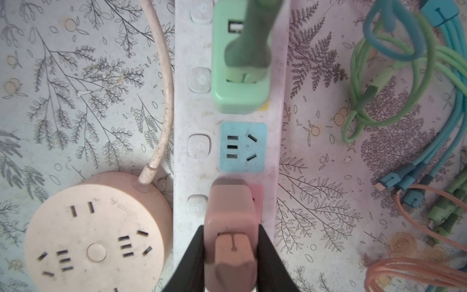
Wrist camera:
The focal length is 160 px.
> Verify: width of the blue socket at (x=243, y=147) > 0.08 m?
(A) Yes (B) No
(B)
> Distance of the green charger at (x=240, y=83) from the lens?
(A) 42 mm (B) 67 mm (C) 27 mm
(B)
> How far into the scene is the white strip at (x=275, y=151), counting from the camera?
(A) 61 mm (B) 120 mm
(B)
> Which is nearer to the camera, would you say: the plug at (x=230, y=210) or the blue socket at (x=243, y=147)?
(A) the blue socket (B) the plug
(B)
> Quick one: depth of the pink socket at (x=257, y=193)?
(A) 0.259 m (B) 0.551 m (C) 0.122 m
(C)
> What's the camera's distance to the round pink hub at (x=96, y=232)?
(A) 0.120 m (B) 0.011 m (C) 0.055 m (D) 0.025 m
(A)
